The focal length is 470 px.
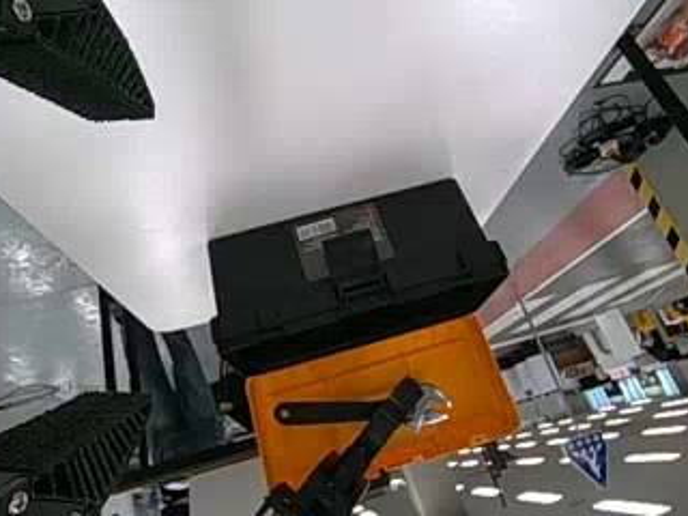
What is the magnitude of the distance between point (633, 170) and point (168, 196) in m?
2.802

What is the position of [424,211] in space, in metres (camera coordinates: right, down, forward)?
(0.100, -0.058, 0.587)

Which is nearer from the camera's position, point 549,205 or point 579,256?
point 549,205

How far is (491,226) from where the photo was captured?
3.024 metres

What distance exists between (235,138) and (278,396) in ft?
1.367

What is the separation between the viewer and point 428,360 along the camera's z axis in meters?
0.728

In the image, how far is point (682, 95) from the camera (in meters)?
2.161

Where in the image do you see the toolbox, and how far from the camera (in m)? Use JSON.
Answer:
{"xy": [269, 284], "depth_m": 0.543}

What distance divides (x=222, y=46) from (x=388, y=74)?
0.148m

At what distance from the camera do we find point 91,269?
0.558 metres

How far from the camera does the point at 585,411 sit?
23.855 feet

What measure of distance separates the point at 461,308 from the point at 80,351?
3049mm

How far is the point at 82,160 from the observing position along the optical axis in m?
0.392

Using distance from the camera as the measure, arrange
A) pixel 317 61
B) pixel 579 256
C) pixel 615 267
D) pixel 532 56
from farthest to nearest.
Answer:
pixel 615 267 > pixel 579 256 > pixel 532 56 > pixel 317 61

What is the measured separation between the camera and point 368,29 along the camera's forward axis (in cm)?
35.9

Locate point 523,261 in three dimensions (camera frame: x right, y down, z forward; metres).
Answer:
(1.463, 0.026, 3.864)

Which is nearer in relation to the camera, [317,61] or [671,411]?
[317,61]

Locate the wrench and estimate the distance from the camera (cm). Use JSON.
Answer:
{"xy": [334, 411], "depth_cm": 58.6}

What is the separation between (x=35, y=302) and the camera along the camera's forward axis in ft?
7.427
